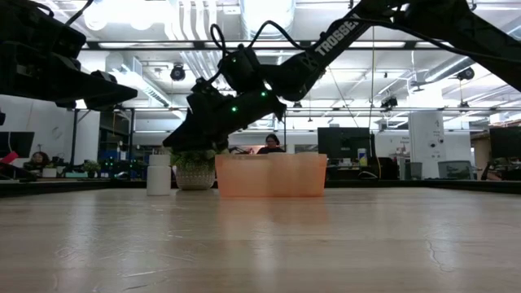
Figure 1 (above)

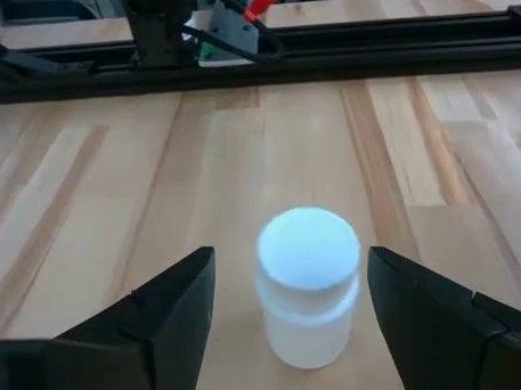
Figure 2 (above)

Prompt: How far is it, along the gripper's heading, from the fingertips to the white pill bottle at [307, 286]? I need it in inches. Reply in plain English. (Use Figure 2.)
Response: The remaining forward travel before the fingers are even with the white pill bottle at [307, 286] is 0.3 in.

